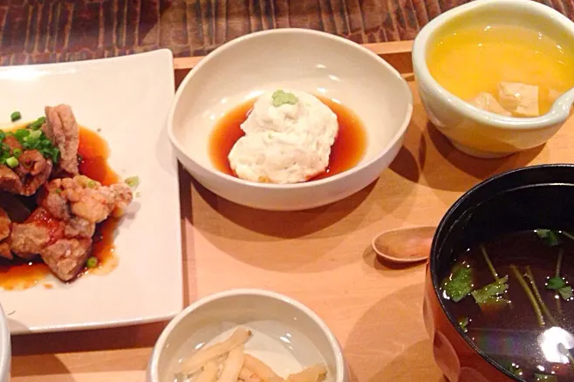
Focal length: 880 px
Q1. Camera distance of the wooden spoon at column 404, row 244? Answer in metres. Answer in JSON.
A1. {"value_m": 0.374}

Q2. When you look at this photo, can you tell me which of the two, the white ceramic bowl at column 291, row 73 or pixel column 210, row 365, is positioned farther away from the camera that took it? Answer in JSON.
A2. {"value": "white ceramic bowl at column 291, row 73"}

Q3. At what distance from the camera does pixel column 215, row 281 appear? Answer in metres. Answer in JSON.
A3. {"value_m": 0.377}

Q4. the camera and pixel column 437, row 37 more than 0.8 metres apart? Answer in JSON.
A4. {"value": false}

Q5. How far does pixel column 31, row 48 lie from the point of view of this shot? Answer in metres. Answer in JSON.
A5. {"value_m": 0.529}

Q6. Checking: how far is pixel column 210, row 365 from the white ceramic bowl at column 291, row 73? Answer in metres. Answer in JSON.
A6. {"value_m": 0.185}

